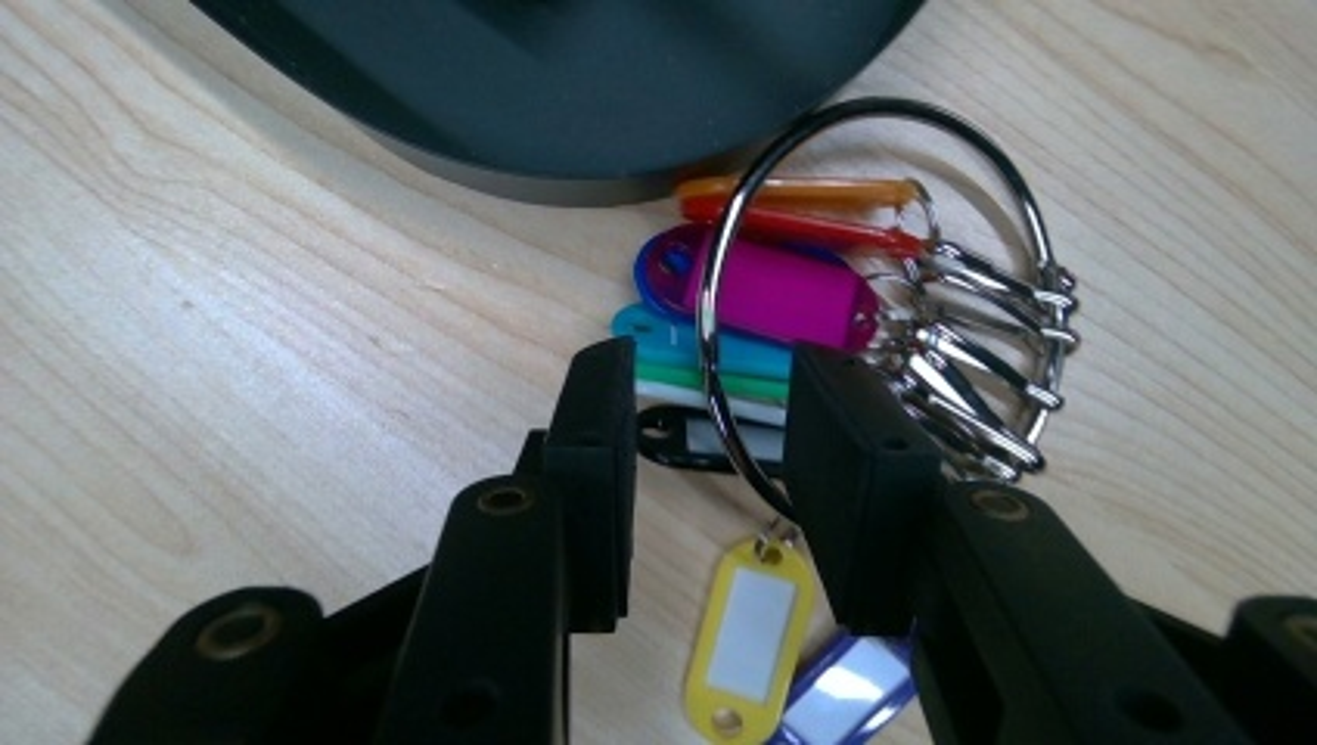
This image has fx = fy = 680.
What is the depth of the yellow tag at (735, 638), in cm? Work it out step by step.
True size ≈ 2.2 cm
Endpoints: (700, 628), (795, 656)
Size in the image = sqrt((795 - 700)^2 + (656 - 628)^2) = 99 px
Depth = focal length * true size / size in the image = 680 * 2.2 / 99 = 15.1 cm
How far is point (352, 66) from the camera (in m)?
0.140
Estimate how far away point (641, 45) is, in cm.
14.1
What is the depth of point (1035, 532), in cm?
6.4
